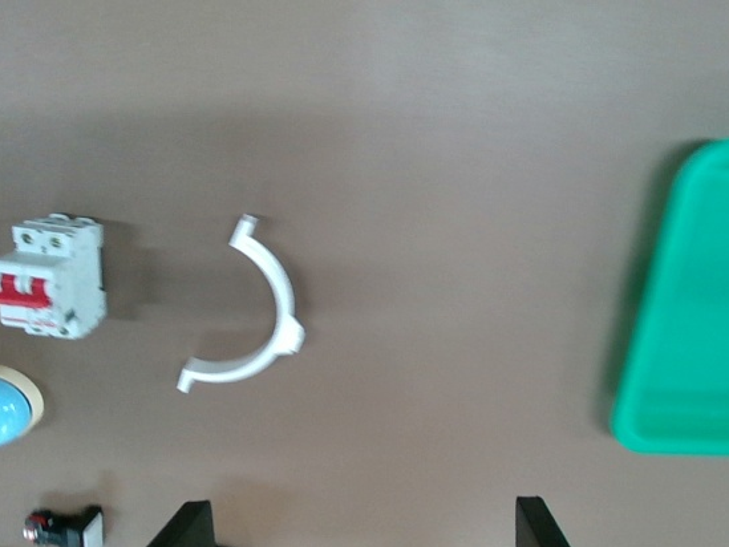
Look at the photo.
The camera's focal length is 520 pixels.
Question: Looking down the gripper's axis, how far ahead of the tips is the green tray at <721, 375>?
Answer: 29 cm

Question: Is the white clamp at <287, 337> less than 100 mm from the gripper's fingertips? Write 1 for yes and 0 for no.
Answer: 0

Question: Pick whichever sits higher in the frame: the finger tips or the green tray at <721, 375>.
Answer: the green tray at <721, 375>

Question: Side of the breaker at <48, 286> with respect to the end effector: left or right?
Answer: left

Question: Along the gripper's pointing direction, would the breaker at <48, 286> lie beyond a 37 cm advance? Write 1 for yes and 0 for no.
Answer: 0

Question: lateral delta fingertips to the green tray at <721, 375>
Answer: right 30 cm

